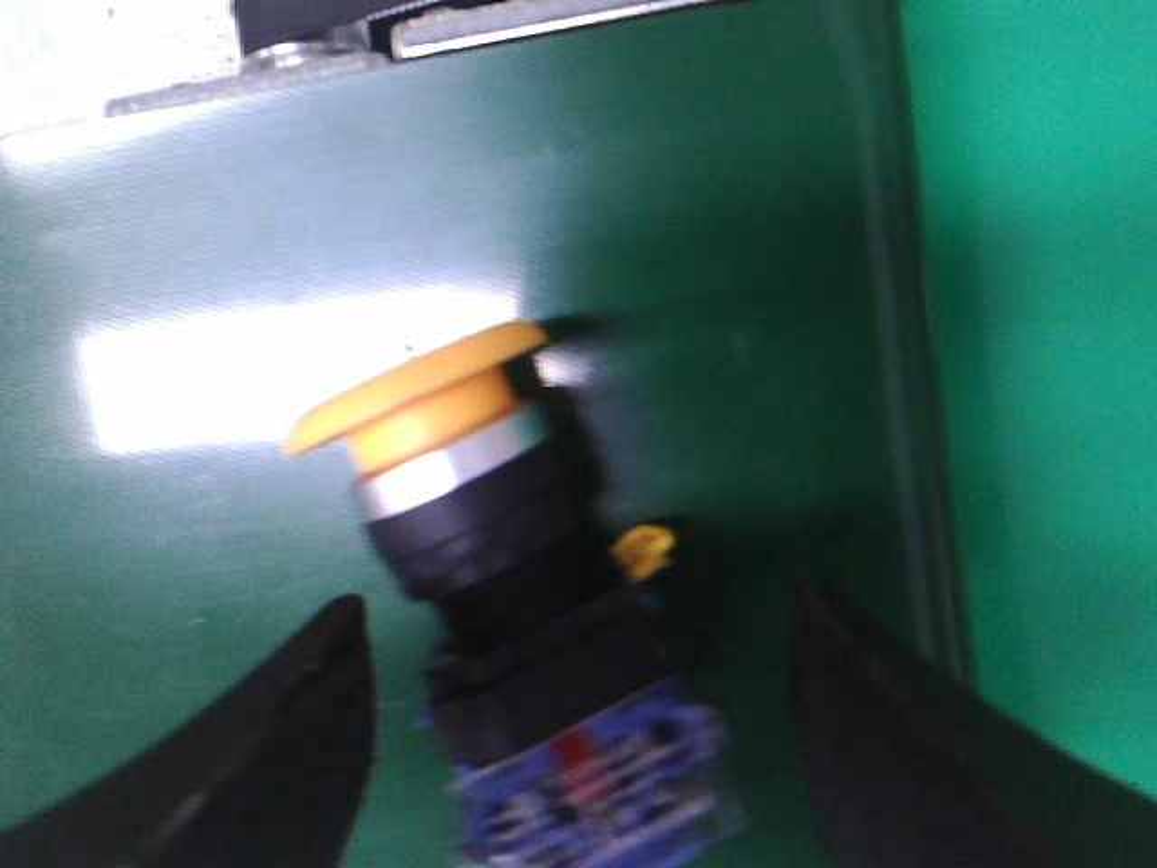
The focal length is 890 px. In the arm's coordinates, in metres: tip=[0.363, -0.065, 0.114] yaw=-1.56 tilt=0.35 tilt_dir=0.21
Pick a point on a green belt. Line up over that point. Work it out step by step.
Green belt: pixel (724, 235)
Spot straight below the gripper: (599, 636)
Offset right in the picture ≈ 0.020 m
Offset up in the picture ≈ 0.060 m
Picture right, in the arm's axes = (cos(yaw), sin(yaw)) = (cos(-1.56), sin(-1.56)) = (0.011, -1.000)
Picture up, in the arm's axes = (-sin(yaw), cos(yaw)) = (1.000, 0.011)
Move = offset right × picture right + offset up × picture up = 0.020 × (0.011, -1.000) + 0.060 × (1.000, 0.011) = (0.060, -0.019) m
Target = tip + move = (0.363, -0.065) + (0.060, -0.019) = (0.423, -0.084) m
Length of the move = √(0.060² + (-0.019)²) = 0.063 m
Lined up before moving (within 0.02 m)? 0.063 ≥ 0.02, so no
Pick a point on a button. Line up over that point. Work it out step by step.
Button: pixel (489, 597)
Spot straight below the gripper: (599, 636)
Offset right in the picture ≈ -0.016 m
Offset up in the picture ≈ 0.005 m
Picture right, in the arm's axes = (cos(yaw), sin(yaw)) = (cos(-1.56), sin(-1.56)) = (0.011, -1.000)
Picture up, in the arm's axes = (-sin(yaw), cos(yaw)) = (1.000, 0.011)
Move = offset right × picture right + offset up × picture up = -0.016 × (0.011, -1.000) + 0.005 × (1.000, 0.011) = (0.005, 0.016) m
Target = tip + move = (0.363, -0.065) + (0.005, 0.016) = (0.368, -0.049) m
Length of the move = √(0.005² + 0.016²) = 0.017 m
Lined up before moving (within 0.02 m)? 0.017 < 0.02, so yes
